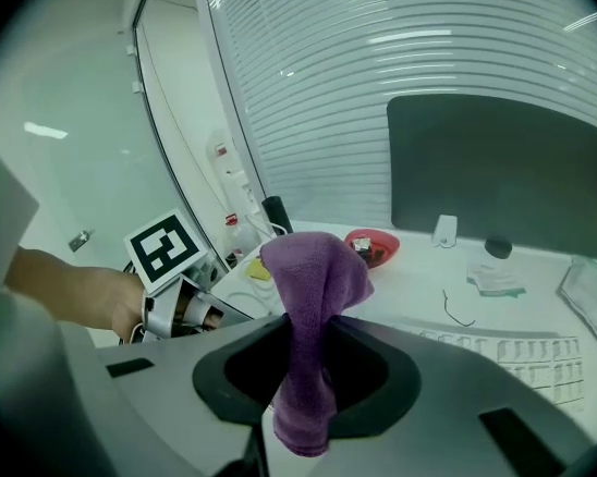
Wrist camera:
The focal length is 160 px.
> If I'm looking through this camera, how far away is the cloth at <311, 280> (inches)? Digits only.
3.8
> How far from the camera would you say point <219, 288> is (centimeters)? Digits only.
32.8
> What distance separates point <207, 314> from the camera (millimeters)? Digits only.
139
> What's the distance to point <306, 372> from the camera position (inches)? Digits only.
3.7
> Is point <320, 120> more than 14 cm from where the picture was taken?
yep
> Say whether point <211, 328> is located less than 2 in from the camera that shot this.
nope
